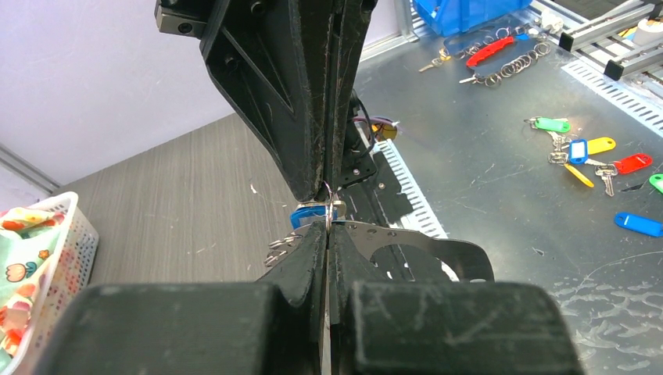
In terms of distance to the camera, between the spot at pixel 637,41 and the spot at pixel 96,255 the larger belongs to the spot at pixel 96,255.
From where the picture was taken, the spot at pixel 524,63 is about 0.644m away.
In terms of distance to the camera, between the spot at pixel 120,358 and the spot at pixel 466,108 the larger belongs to the spot at pixel 466,108.
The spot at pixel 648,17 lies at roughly 0.595m from the camera.
